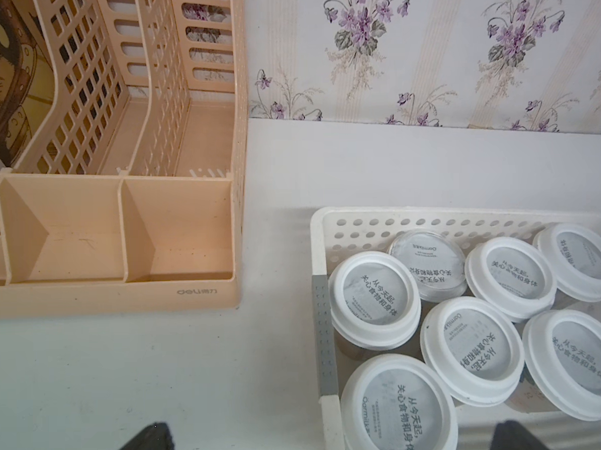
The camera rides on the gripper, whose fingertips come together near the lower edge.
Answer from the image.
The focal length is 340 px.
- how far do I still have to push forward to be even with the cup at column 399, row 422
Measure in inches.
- around 3.0 in
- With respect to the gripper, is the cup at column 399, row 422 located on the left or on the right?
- right
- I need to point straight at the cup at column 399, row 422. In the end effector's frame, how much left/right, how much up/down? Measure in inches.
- right: 1.5 in / down: 3.7 in
